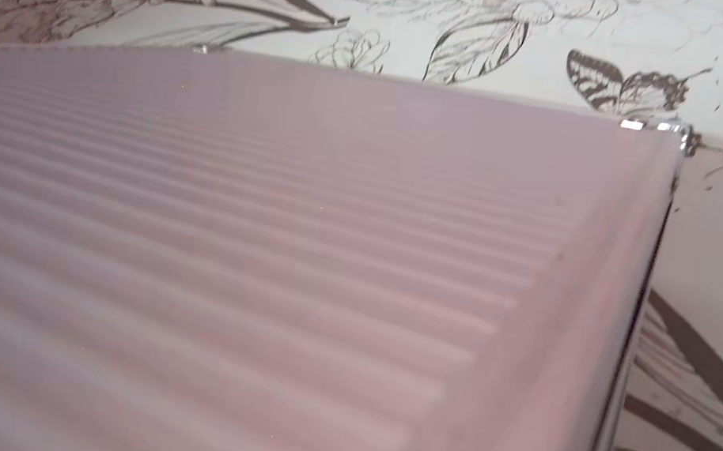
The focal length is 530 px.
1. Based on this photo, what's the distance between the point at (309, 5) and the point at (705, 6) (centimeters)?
23.8 centimeters.
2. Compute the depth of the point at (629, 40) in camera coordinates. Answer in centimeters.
25.8 centimeters.
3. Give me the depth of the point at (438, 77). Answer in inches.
11.4 inches.
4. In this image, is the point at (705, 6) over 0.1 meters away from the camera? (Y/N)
Y.
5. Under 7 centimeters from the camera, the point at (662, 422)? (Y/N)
N.
